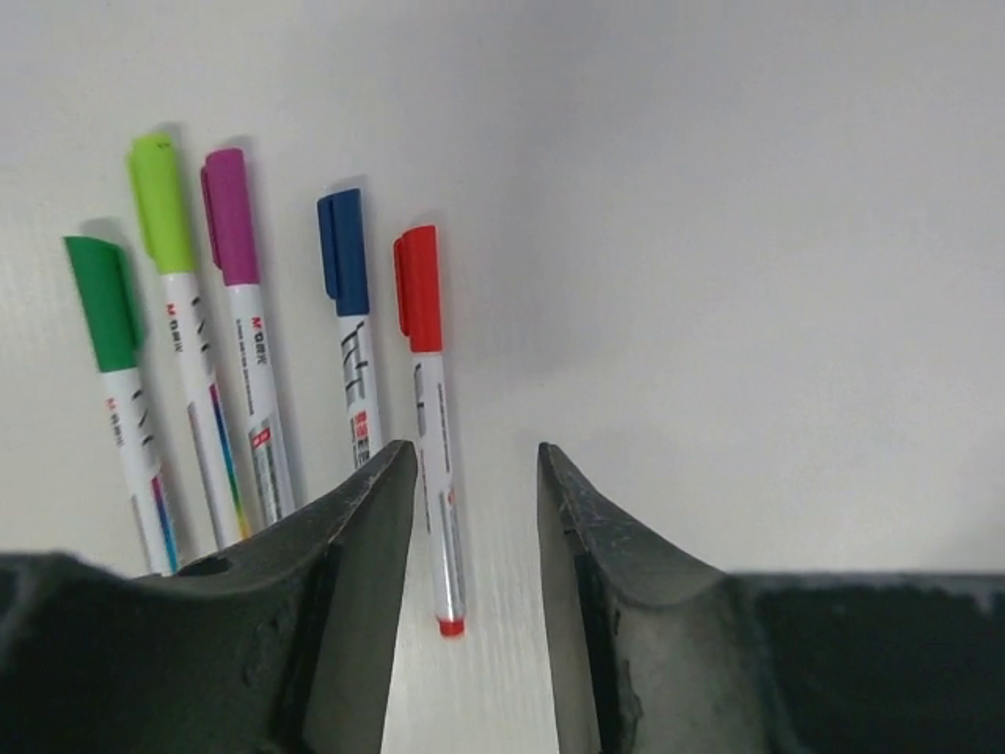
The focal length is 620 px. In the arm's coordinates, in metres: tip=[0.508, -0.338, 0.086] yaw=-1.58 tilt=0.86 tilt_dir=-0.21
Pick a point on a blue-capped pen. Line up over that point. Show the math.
Blue-capped pen: at (339, 211)
Going straight down, the gripper lands at: (462, 428)
Gap right in the picture ≈ -0.042 m
Gap up in the picture ≈ 0.072 m
Picture right, in the arm's axes = (cos(yaw), sin(yaw)) = (cos(-1.58), sin(-1.58)) = (-0.009, -1.000)
Picture up, in the arm's axes = (-sin(yaw), cos(yaw)) = (1.000, -0.009)
Move = gap right * picture right + gap up * picture up = -0.042 * (-0.009, -1.000) + 0.072 * (1.000, -0.009) = (0.072, 0.041) m
Goal = tip + move = (0.508, -0.338) + (0.072, 0.041) = (0.580, -0.297) m
Length of the move = sqrt(0.072^2 + 0.041^2) = 0.083 m
Already lined up (within 0.02 m)? 0.083 >= 0.02, so no
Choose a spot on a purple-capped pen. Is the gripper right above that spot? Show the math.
Purple-capped pen: at (225, 179)
Going straight down, the gripper lands at: (462, 428)
Gap right in the picture ≈ -0.077 m
Gap up in the picture ≈ 0.080 m
Picture right, in the arm's axes = (cos(yaw), sin(yaw)) = (cos(-1.58), sin(-1.58)) = (-0.009, -1.000)
Picture up, in the arm's axes = (-sin(yaw), cos(yaw)) = (1.000, -0.009)
Move = gap right * picture right + gap up * picture up = -0.077 * (-0.009, -1.000) + 0.080 * (1.000, -0.009) = (0.081, 0.076) m
Goal = tip + move = (0.508, -0.338) + (0.081, 0.076) = (0.589, -0.262) m
Length of the move = sqrt(0.081^2 + 0.076^2) = 0.111 m
Lined up (within 0.02 m)? 0.111 >= 0.02, so no
